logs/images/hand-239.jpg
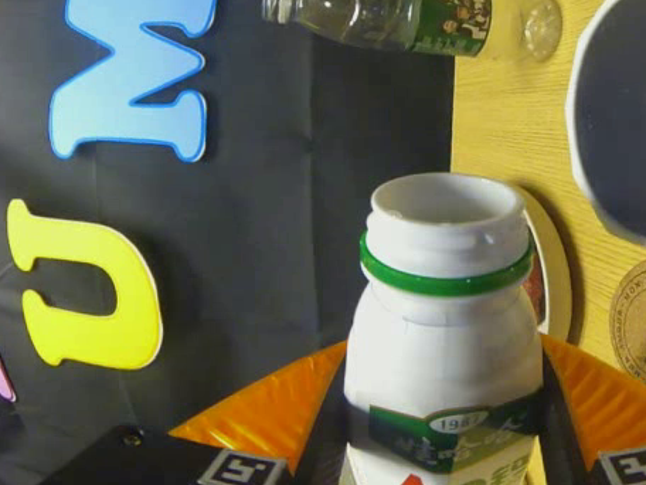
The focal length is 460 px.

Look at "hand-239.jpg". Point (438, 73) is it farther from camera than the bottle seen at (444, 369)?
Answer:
yes
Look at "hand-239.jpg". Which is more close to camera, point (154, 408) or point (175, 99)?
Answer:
point (175, 99)
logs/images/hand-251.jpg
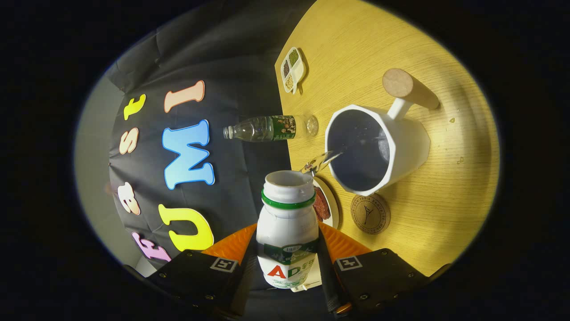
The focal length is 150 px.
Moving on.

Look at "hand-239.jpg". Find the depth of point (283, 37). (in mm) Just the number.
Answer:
624
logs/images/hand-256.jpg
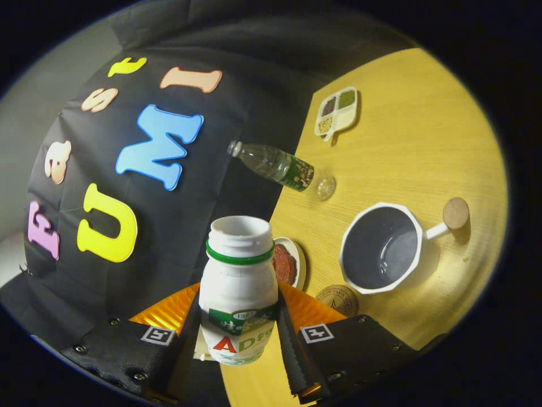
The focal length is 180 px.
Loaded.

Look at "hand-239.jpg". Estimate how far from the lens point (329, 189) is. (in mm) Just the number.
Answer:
665
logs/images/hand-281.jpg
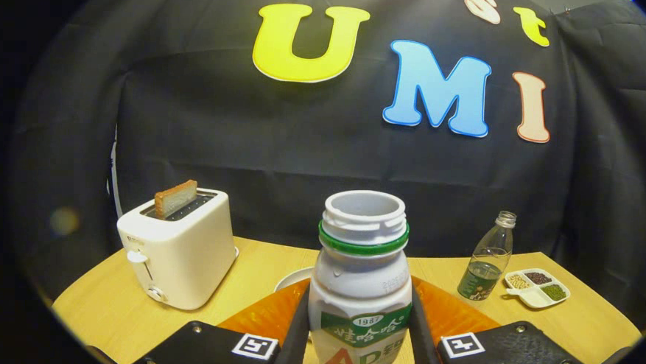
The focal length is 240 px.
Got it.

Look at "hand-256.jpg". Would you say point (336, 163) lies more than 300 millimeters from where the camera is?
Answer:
yes
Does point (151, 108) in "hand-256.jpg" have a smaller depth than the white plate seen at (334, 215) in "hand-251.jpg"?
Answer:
no
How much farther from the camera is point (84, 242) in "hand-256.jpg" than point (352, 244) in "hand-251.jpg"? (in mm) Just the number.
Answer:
371
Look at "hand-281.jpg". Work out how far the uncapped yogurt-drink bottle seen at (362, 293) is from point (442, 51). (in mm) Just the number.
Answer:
768
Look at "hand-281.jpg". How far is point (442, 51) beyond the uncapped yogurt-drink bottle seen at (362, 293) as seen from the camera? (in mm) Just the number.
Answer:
467
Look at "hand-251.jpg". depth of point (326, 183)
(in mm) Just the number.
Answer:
357
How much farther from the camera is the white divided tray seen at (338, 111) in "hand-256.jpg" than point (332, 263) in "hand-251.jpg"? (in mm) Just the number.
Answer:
409
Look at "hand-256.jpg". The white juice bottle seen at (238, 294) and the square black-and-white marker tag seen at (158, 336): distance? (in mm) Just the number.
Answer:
54
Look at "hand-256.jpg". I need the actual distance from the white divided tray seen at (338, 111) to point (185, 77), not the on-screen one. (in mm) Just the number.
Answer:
692
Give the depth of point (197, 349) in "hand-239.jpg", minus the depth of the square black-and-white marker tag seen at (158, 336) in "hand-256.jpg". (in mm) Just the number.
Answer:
676
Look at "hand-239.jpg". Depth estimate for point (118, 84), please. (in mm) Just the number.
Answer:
654
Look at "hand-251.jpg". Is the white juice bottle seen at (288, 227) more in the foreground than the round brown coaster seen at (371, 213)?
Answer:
yes
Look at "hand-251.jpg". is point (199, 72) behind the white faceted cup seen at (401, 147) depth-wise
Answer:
yes
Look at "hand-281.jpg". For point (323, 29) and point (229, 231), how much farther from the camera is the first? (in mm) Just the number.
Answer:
101
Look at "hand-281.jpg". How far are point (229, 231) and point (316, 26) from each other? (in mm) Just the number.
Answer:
635
